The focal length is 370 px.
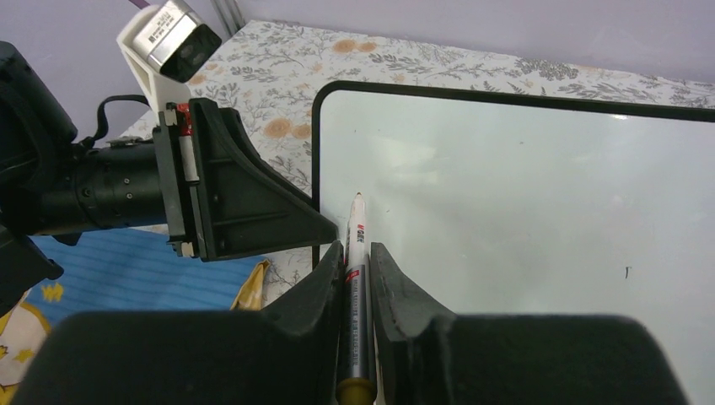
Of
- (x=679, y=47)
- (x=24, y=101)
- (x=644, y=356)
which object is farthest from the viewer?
(x=679, y=47)

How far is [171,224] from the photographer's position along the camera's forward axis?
21.1 cm

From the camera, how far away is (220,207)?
222 mm

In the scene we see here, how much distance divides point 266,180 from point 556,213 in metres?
0.166

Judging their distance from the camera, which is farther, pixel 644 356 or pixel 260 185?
pixel 260 185

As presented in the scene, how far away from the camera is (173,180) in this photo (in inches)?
8.13

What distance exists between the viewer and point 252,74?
0.594 meters

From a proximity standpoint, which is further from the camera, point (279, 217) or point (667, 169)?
point (279, 217)

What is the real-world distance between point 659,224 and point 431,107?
0.128 meters

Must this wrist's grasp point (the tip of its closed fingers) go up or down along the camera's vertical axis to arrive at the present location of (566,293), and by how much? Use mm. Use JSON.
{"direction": "down", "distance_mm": 31}

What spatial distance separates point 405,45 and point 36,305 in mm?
581

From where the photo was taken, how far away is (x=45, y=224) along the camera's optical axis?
0.214m

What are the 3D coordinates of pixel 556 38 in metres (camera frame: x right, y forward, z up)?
(0.259, 0.477, 0.222)

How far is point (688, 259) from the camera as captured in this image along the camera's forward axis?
0.583 ft

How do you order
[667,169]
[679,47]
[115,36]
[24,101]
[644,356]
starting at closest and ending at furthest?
[644,356], [667,169], [24,101], [679,47], [115,36]

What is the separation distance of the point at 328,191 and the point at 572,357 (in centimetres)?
22.1

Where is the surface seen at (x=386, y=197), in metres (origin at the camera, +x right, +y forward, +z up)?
(0.016, 0.232, 0.006)

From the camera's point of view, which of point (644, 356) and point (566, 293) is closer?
point (644, 356)

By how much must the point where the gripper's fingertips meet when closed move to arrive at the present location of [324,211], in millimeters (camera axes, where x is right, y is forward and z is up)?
(-25, 105, 15)

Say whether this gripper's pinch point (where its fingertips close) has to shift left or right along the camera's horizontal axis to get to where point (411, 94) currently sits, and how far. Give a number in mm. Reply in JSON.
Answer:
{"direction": "right", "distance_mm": 29}

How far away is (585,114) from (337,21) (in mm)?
549

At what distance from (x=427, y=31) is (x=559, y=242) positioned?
463 mm

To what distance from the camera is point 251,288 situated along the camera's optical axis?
0.353 m

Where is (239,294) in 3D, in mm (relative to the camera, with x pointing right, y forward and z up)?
(-112, 336, -81)

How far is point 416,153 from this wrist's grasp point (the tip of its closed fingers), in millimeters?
89

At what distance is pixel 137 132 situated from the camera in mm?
554

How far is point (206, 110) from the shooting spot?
21.4cm
